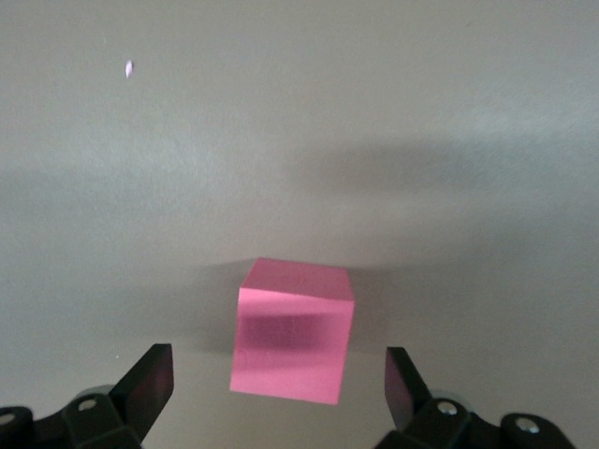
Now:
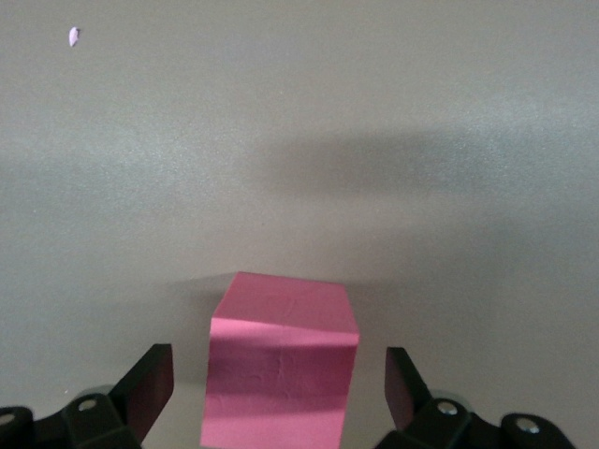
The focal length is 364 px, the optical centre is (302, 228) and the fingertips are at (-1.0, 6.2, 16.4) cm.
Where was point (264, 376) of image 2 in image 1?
[280, 334]
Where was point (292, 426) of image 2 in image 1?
[302, 375]
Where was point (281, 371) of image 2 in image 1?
[293, 331]
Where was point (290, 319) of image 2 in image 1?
[300, 290]
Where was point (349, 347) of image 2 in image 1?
[347, 313]
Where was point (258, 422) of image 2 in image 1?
[275, 372]
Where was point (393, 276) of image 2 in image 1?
[388, 262]
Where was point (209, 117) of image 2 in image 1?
[235, 130]
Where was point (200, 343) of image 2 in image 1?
[227, 316]
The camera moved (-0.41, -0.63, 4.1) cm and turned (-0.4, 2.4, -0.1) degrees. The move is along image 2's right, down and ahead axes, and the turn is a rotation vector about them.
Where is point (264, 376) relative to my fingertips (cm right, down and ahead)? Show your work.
Same point in image 1: (280, 334)
Lens distortion: small
With the camera's turn undone = (280, 334) rotated by (0.4, -2.4, 0.1) degrees = (265, 332)
Disparity in y = 332 − 376 = -44 px
Pixels from centre = 332 − 228 = 104 px
Depth = (focal length × move down − pixels from centre × move ahead) / disparity = (364 × (-0.63) − 104 × 4.1) / (-44) = (-229.32 − 426.4) / (-44) = -655.72 / (-44) = 14.9 cm
Right of the camera = (x − centre x) × depth / focal length = (264 − 302) × 14.9 / 364 = -1.6 cm
Down from the camera = (y − centre y) × depth / focal length = (376 − 228) × 14.9 / 364 = 6.1 cm
Offset = (right, down, depth) − fingertips = (-1.6, 6.1, 14.9) − (-1.0, 6.2, 16.4) = (-0.6, -0.1, -1.5) cm
Between the fingers? yes
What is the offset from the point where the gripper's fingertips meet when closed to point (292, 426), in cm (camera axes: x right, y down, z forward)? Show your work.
Same point in image 1: (302, 375)
Lens distortion: small
With the camera's turn undone = (302, 375) rotated by (0.4, -2.4, 0.1) degrees = (287, 372)
Disparity in y = 372 − 426 = -54 px
Pixels from centre = 372 − 228 = 144 px
Depth = (focal length × move down − pixels from centre × move ahead) / disparity = (364 × (-0.63) − 144 × 4.1) / (-54) = (-229.32 − 590.4) / (-54) = -819.72 / (-54) = 15.2 cm
Right of the camera = (x − centre x) × depth / focal length = (292 − 302) × 15.2 / 364 = -0.4 cm
Down from the camera = (y − centre y) × depth / focal length = (426 − 228) × 15.2 / 364 = 8.3 cm
Offset = (right, down, depth) − fingertips = (-0.4, 8.3, 15.2) − (-1.0, 6.2, 16.4) = (0.6, 2.1, -1.2) cm
Between the fingers? no
